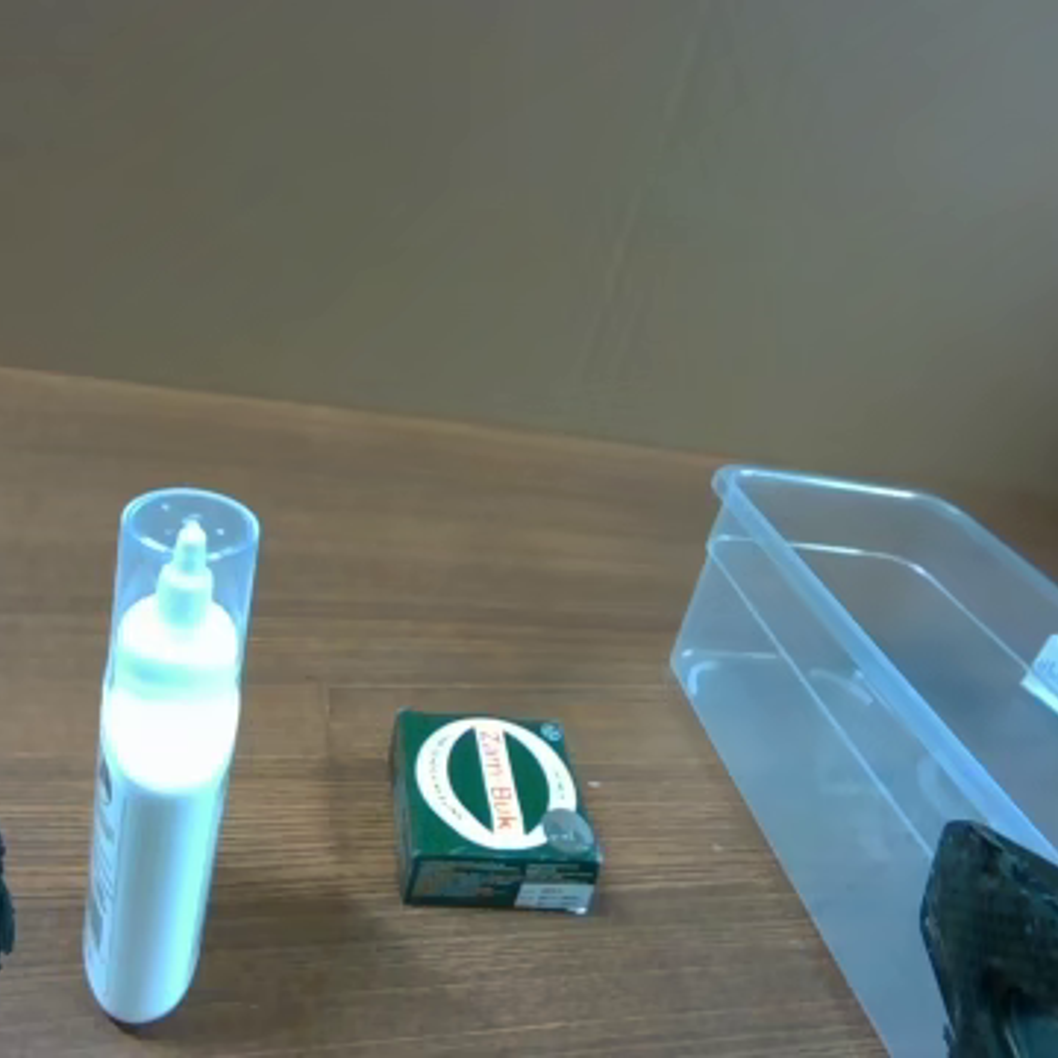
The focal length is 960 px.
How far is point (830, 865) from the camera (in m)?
0.328
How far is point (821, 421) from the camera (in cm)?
70.3
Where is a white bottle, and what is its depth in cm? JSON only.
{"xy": [192, 530], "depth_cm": 20.4}
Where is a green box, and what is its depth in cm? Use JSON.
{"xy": [501, 850], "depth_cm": 29.9}
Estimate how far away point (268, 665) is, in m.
0.386
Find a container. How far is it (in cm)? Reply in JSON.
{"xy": [839, 762], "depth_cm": 32.4}
